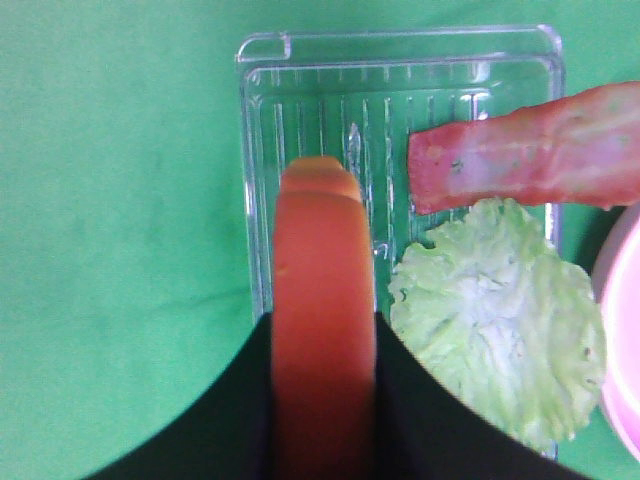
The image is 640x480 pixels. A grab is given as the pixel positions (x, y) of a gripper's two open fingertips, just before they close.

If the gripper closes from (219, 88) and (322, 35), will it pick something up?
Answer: Yes

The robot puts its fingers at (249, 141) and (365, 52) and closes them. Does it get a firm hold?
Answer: No

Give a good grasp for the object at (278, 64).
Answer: [[265, 8], [283, 105]]

